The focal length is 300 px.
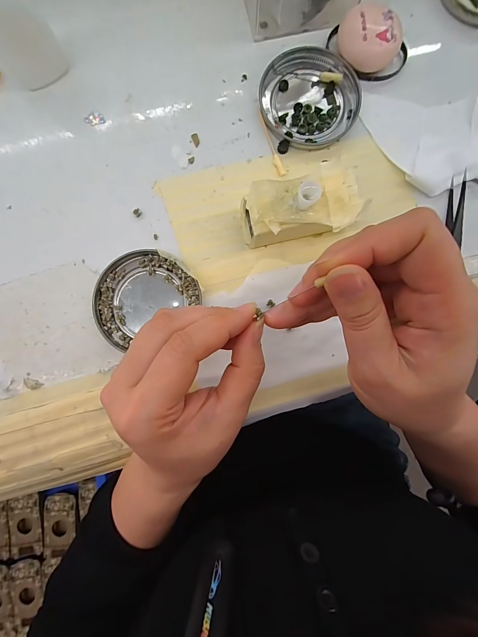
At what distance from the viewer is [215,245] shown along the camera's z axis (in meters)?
0.236

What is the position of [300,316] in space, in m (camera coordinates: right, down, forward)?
(0.033, -0.001, 0.157)

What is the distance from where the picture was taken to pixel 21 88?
0.240 meters

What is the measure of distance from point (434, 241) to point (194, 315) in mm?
108

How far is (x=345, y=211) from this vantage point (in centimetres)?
20.5

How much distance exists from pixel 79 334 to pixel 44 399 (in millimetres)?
56

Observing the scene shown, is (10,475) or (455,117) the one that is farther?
(455,117)

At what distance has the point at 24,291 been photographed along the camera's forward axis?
0.761ft

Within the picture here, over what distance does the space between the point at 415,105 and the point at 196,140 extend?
0.185 metres

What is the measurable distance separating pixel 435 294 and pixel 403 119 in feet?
0.683

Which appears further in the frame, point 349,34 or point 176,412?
point 349,34

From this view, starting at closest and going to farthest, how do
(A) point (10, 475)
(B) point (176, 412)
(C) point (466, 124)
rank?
1. (B) point (176, 412)
2. (A) point (10, 475)
3. (C) point (466, 124)

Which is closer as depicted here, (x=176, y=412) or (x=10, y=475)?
(x=176, y=412)

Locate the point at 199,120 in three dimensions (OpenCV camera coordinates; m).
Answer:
(-0.032, -0.160, 0.240)

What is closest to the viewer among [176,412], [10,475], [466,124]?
[176,412]

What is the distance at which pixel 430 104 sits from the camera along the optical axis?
246mm

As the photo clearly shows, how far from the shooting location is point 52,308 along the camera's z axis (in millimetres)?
231

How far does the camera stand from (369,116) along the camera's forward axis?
0.799ft

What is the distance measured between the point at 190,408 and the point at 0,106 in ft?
0.936

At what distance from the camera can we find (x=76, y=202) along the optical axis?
236 mm

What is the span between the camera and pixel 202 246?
23.5 cm

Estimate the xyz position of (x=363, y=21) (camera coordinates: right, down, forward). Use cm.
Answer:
(9.3, -22.3, 22.2)
